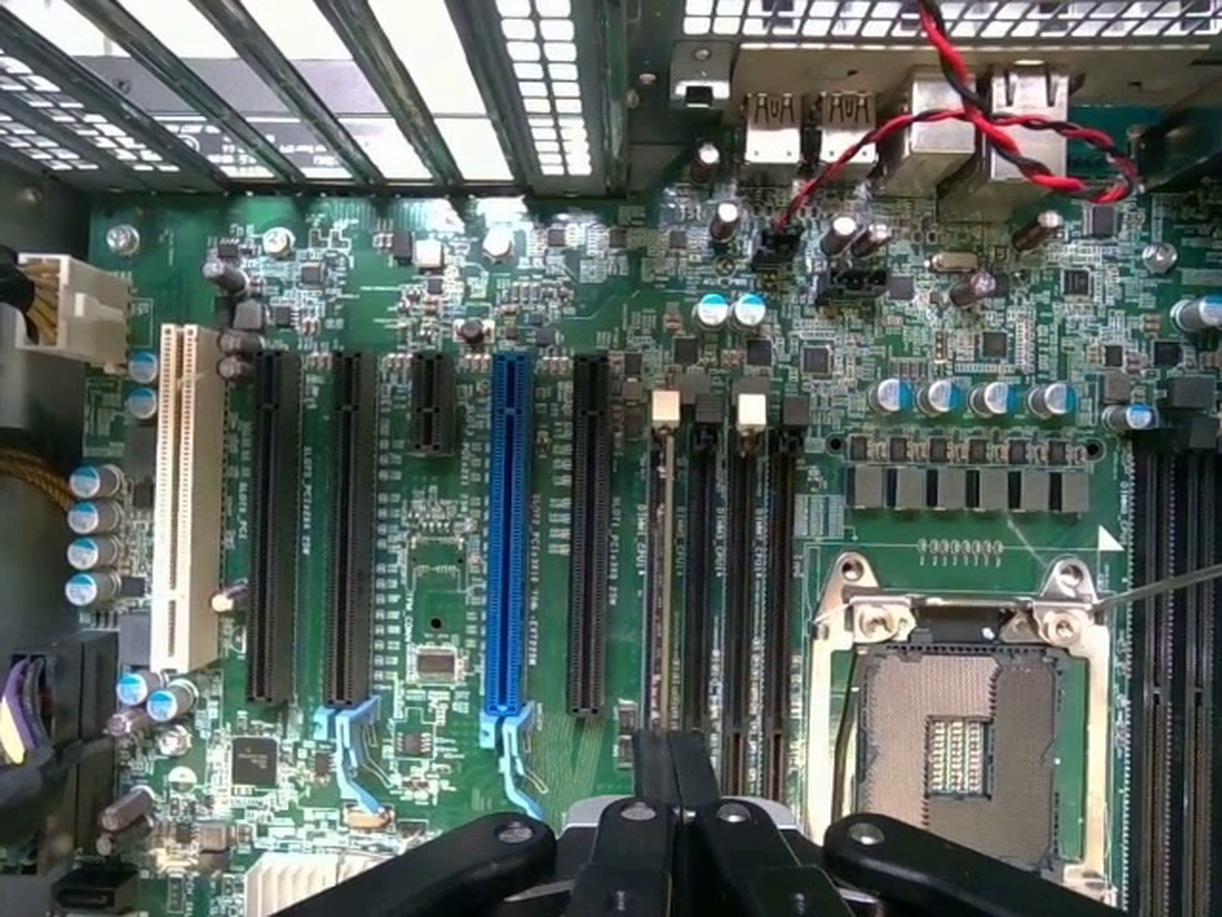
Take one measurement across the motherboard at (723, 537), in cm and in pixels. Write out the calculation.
Physical size ≈ 28.7 cm
Edges: (76, 547), (1202, 530)
Size in the image = √((1202 - 76)² + (547 - 530)²) = 1126 px
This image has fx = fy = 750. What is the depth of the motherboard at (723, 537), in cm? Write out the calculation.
Depth = focal length × physical size / size in the image = 750 × 28.7 / 1126 = 19.1 cm
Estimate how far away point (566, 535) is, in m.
0.196
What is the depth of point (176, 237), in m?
0.199
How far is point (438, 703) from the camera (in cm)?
19.6
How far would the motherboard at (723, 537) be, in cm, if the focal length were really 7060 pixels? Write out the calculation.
Depth = focal length × physical size / size in the image = 7060 × 28.7 / 1126 = 179.9 cm
